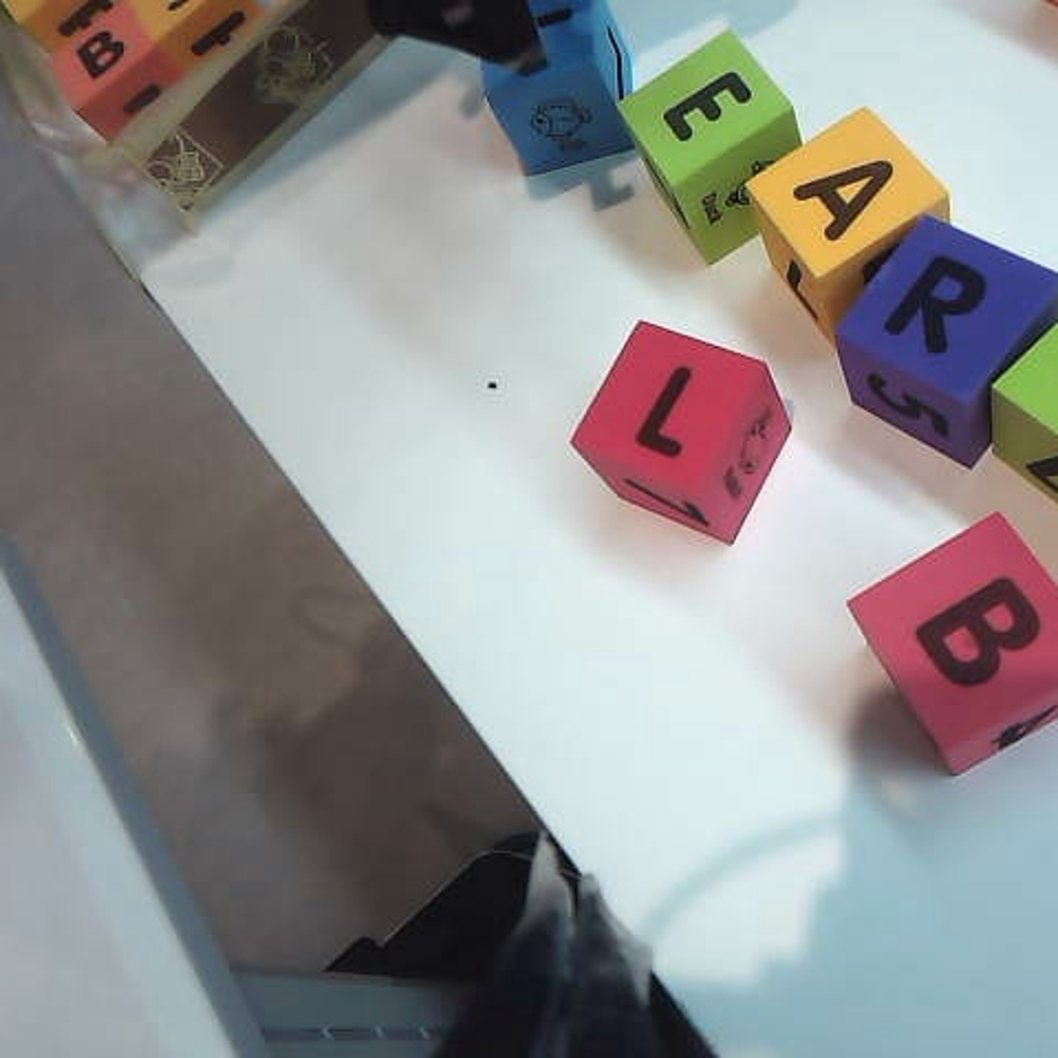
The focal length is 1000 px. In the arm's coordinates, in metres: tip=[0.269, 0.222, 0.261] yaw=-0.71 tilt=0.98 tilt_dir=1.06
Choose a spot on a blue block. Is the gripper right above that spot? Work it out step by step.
Blue block: pixel (556, 111)
Spot straight below the gripper: (859, 948)
Error right in the image ≈ -0.102 m
Error up in the image ≈ 0.317 m
Image right, in the arm's axes = (cos(yaw), sin(yaw)) = (cos(-0.71), sin(-0.71)) = (0.758, -0.652)
Image up, in the arm's axes = (-sin(yaw), cos(yaw)) = (0.652, 0.758)
Move = error right · image right + error up · image up = -0.102 · (0.758, -0.652) + 0.317 · (0.652, 0.758) = (0.129, 0.307) m
Target = tip + move = (0.269, 0.222) + (0.129, 0.307) = (0.398, 0.529) m
Length of the move = √(0.129² + 0.307²) = 0.333 m
Lined up (within 0.02 m)? 0.333 ≥ 0.02, so no
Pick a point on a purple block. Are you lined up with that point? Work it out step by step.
Purple block: pixel (953, 307)
Spot straight below the gripper: (859, 948)
Error right in the image ≈ 0.045 m
Error up in the image ≈ 0.182 m
Image right, in the arm's axes = (cos(yaw), sin(yaw)) = (cos(-0.71), sin(-0.71)) = (0.758, -0.652)
Image up, in the arm's axes = (-sin(yaw), cos(yaw)) = (0.652, 0.758)
Move = error right · image right + error up · image up = 0.045 · (0.758, -0.652) + 0.182 · (0.652, 0.758) = (0.153, 0.109) m
Target = tip + move = (0.269, 0.222) + (0.153, 0.109) = (0.422, 0.331) m
Length of the move = √(0.153² + 0.109²) = 0.188 m
Lined up (within 0.02 m)? 0.188 ≥ 0.02, so no
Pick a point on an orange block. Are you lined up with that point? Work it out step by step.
Orange block: pixel (845, 197)
Spot straight below the gripper: (859, 948)
Error right in the image ≈ 0.015 m
Error up in the image ≈ 0.231 m
Image right, in the arm's axes = (cos(yaw), sin(yaw)) = (cos(-0.71), sin(-0.71)) = (0.758, -0.652)
Image up, in the arm's axes = (-sin(yaw), cos(yaw)) = (0.652, 0.758)
Move = error right · image right + error up · image up = 0.015 · (0.758, -0.652) + 0.231 · (0.652, 0.758) = (0.162, 0.165) m
Target = tip + move = (0.269, 0.222) + (0.162, 0.165) = (0.431, 0.387) m
Length of the move = √(0.162² + 0.165²) = 0.231 m
Lined up (within 0.02 m)? 0.231 ≥ 0.02, so no
